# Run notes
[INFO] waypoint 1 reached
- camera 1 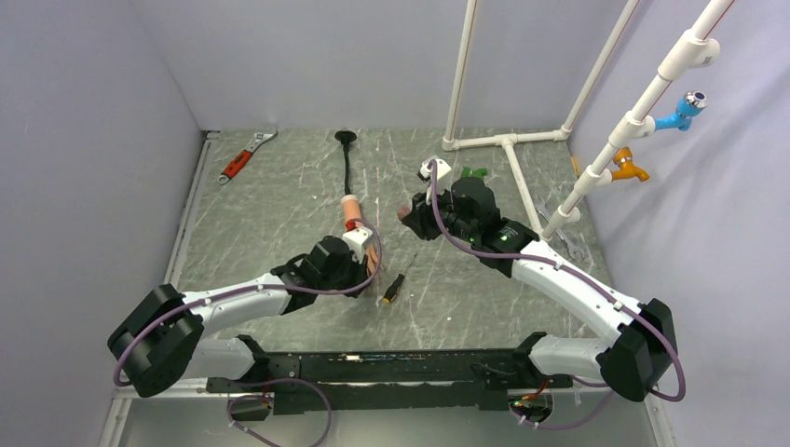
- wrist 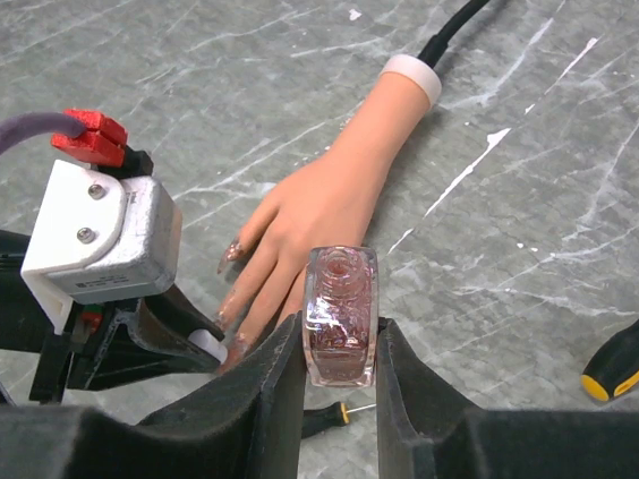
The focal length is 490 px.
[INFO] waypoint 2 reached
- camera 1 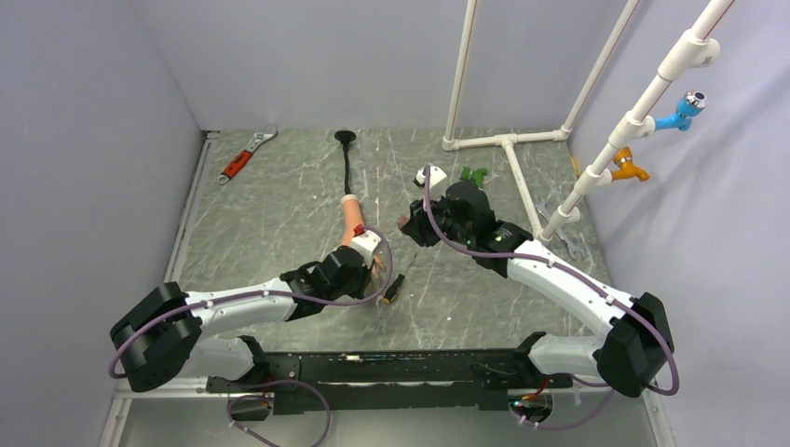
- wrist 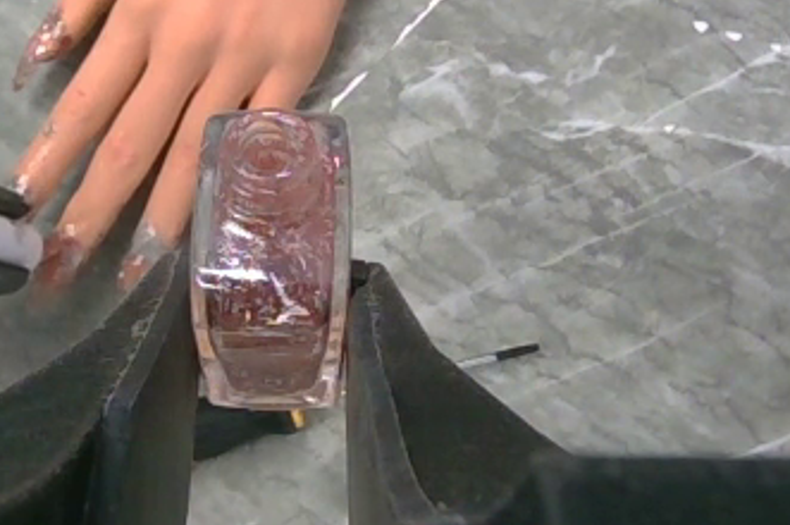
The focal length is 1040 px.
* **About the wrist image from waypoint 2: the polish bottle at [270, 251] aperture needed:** 2 centimetres
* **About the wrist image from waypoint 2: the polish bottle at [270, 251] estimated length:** 4 centimetres
